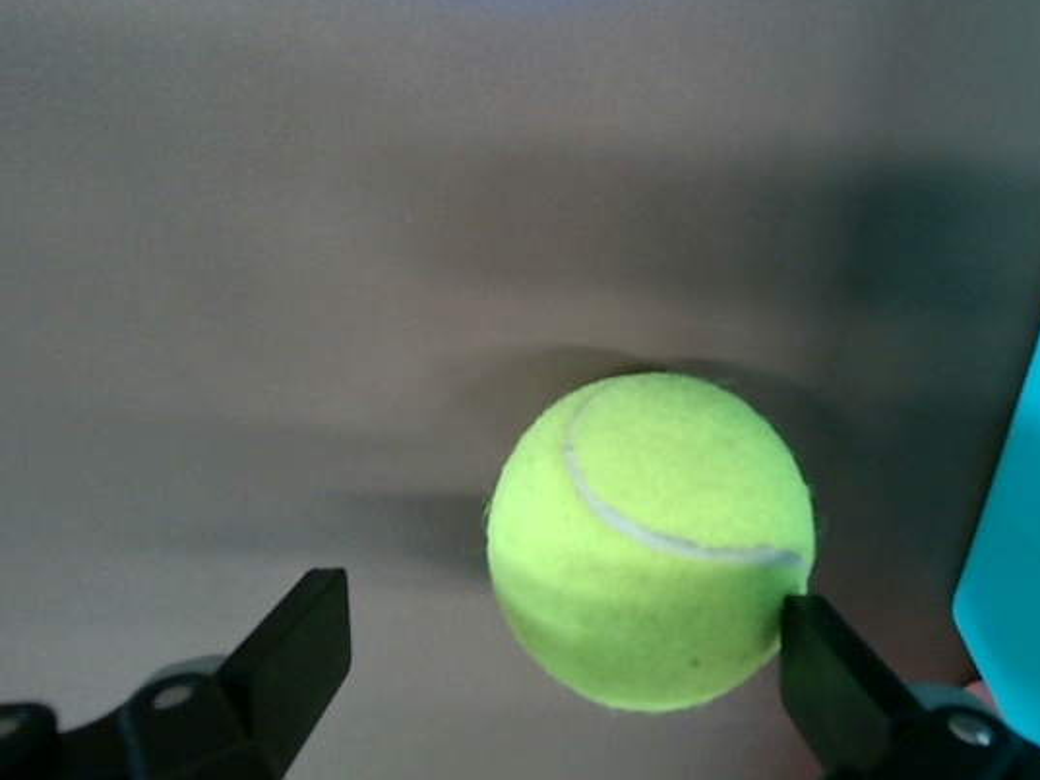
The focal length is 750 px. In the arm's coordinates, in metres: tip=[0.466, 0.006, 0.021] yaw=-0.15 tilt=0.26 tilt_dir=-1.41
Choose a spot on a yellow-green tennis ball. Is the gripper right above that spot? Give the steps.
Yellow-green tennis ball: pixel (651, 517)
Spot straight below the gripper: (575, 591)
Gap right in the picture ≈ 0.014 m
Gap up in the picture ≈ 0.034 m
Picture right, in the arm's axes = (cos(yaw), sin(yaw)) = (cos(-0.15), sin(-0.15)) = (0.989, -0.149)
Picture up, in the arm's axes = (-sin(yaw), cos(yaw)) = (0.149, 0.989)
Move = gap right × picture right + gap up × picture up = 0.014 × (0.989, -0.149) + 0.034 × (0.149, 0.989) = (0.019, 0.032) m
Target = tip + move = (0.466, 0.006) + (0.019, 0.032) = (0.485, 0.038) m
Length of the move = √(0.019² + 0.032²) = 0.037 m
Lined up (within 0.02 m)? 0.037 ≥ 0.02, so no
